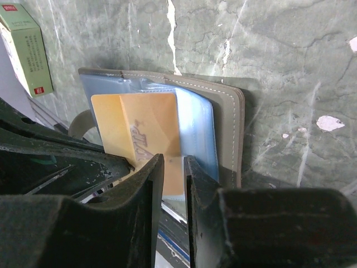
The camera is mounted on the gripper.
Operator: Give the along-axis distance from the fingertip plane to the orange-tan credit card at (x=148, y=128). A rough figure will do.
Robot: Roughly 11 mm.
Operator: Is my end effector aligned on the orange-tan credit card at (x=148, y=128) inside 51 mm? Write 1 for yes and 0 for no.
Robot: 1
